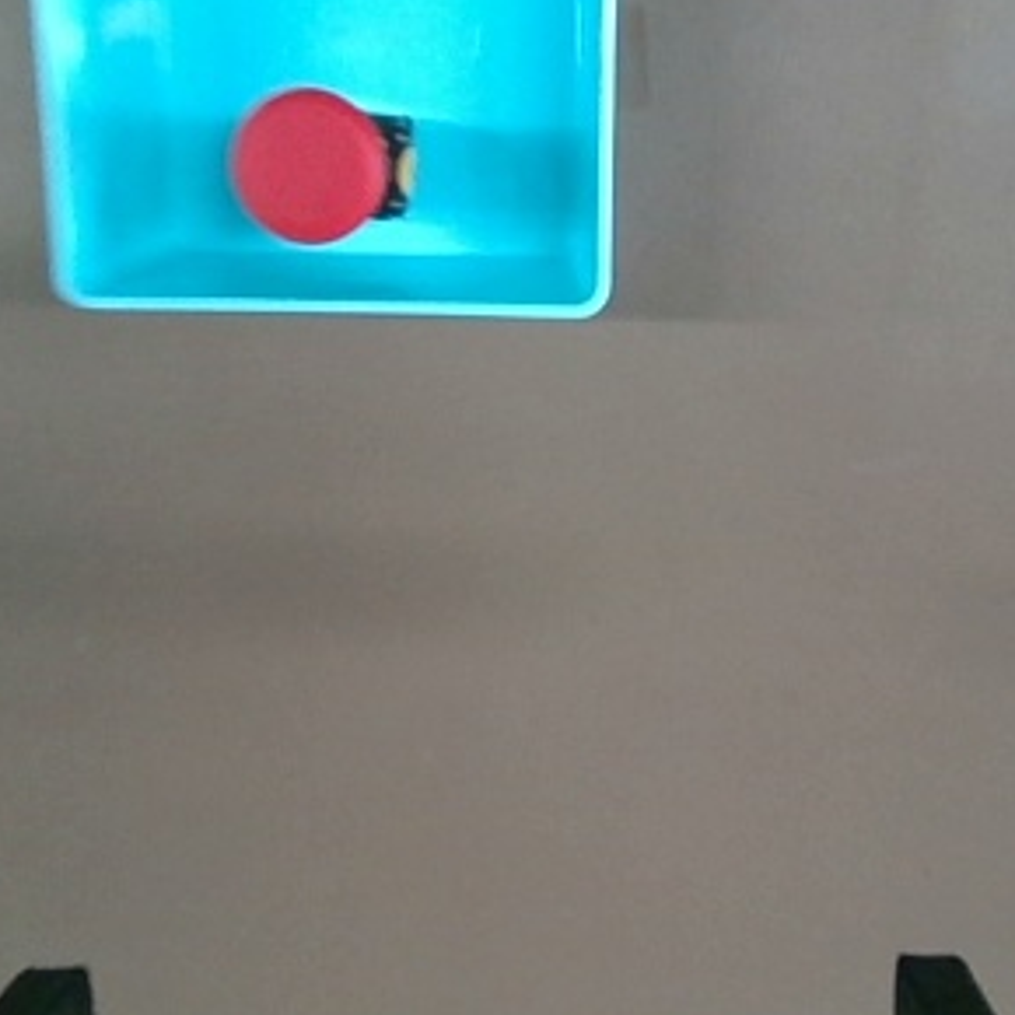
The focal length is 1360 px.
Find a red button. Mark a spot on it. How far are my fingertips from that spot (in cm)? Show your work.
Where the fingertips would meet: at (503, 993), depth ~ 16.4 cm
Red button: at (309, 148), depth ~ 34.8 cm
Ahead = object depth - fingertip depth = 34.8 - 16.4 = 18.4 cm
Right of the fingertips ~ -6.1 cm
Down from the fingertips ~ -14.7 cm
Distance = sqrt(ahead**2 + right**2 + down**2) = sqrt(18.4**2 + (-6.1)**2 + (-14.7)**2) = 24.3 cm
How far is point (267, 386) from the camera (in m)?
0.439
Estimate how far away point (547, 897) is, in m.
0.489
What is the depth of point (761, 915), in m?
0.491
